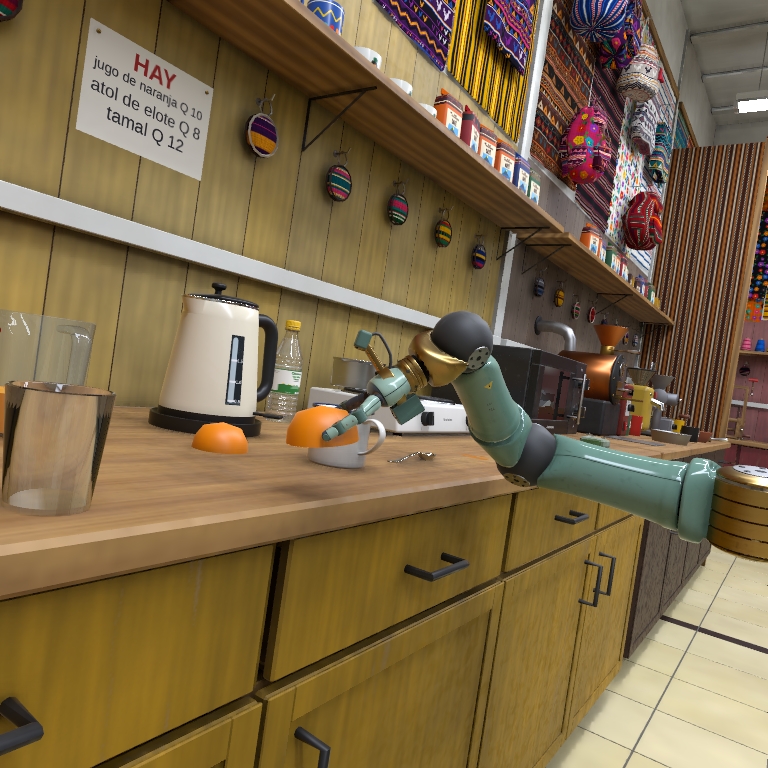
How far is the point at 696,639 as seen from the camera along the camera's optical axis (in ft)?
9.131

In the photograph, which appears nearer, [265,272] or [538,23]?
[265,272]

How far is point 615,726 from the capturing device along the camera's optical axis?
75.89 inches

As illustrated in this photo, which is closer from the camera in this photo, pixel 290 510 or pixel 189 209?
pixel 290 510

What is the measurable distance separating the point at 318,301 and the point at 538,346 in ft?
5.157

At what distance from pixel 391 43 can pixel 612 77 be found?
6.657ft

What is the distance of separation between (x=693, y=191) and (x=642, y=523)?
3224 mm

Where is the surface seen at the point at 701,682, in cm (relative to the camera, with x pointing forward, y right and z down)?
(233.9, 121.0, 113.8)

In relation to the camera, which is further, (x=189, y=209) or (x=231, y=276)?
(x=231, y=276)

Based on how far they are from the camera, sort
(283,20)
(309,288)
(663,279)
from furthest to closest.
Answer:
1. (663,279)
2. (309,288)
3. (283,20)

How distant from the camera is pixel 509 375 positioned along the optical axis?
1.866 meters

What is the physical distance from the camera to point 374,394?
2.052ft

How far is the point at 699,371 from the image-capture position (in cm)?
426.9

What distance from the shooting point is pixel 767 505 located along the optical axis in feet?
2.146

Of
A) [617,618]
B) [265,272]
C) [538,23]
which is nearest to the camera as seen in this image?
[265,272]

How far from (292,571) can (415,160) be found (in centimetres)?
144.2

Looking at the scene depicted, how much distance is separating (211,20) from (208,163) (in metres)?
0.261

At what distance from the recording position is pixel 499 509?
1.058 metres

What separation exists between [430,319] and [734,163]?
3441mm

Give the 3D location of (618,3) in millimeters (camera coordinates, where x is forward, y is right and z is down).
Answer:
(2455, 938, -1522)

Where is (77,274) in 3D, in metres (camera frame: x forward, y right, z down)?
(1.067, -0.533, -0.190)

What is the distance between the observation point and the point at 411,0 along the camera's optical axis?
5.652 feet

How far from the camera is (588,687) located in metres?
1.769
